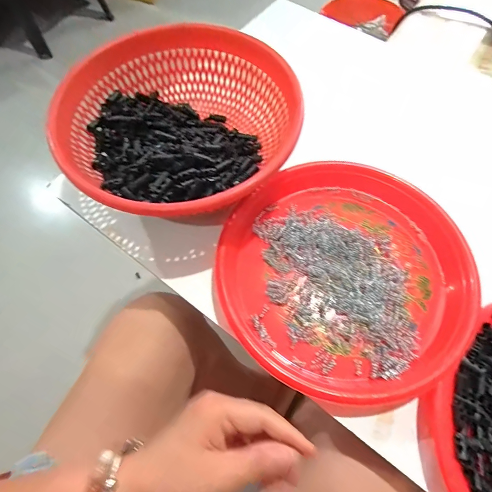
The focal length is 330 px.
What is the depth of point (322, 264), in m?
0.332
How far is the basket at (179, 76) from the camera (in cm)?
37.8
